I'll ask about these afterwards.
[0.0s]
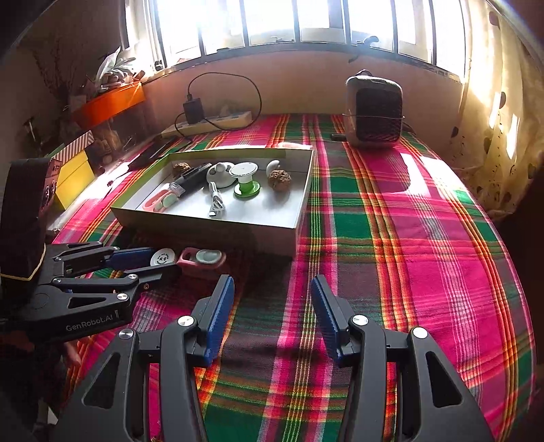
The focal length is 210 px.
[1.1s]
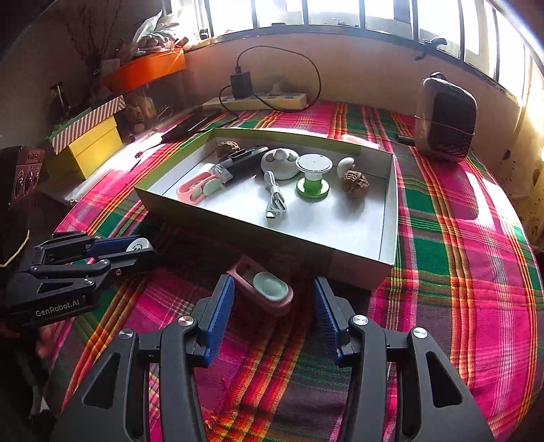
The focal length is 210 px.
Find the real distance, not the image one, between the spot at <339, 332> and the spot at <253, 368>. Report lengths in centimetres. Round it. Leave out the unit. 7
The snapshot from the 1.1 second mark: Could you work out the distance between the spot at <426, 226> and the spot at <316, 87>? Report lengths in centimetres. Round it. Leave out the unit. 47
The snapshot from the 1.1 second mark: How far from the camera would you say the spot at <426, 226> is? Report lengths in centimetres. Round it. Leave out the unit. 16
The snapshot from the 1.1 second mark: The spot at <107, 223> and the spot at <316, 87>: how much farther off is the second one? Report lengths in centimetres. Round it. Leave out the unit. 24
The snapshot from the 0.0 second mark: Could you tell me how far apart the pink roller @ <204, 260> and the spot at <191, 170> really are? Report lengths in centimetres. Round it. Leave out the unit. 17
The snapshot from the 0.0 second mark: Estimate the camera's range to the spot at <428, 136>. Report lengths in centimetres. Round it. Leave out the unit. 48
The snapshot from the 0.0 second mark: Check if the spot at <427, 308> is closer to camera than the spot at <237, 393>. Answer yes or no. no
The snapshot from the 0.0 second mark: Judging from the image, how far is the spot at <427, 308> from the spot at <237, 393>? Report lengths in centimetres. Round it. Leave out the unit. 16
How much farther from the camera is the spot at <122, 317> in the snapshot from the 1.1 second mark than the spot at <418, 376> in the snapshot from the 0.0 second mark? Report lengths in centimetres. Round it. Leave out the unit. 9
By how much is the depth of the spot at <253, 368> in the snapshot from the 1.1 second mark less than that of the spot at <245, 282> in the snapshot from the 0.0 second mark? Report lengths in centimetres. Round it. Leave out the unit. 6
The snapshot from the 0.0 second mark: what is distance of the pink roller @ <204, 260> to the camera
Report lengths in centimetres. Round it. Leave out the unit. 16
